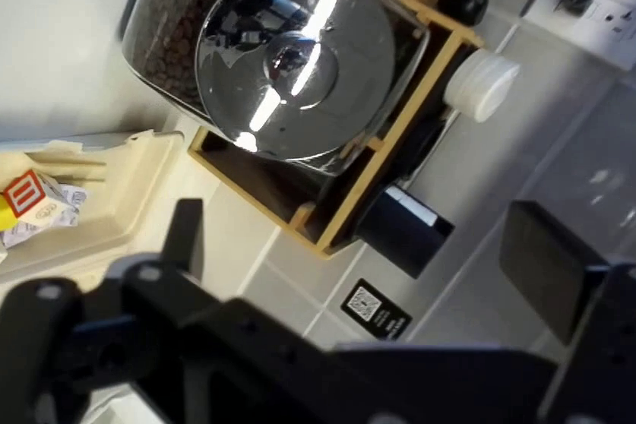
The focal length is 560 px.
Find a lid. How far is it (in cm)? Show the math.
Location: (295, 52)
Edges: (197, 60), (393, 60)
Size in pixels = 393 − 197 = 196 px
Actual size ≈ 12.8 cm
Distance from the camera = focal length × actual size / size in pixels = 560 × 12.8 / 196 = 36.6 cm
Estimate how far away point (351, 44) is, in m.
0.36
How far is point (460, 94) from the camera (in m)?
0.53
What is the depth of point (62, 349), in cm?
9.5
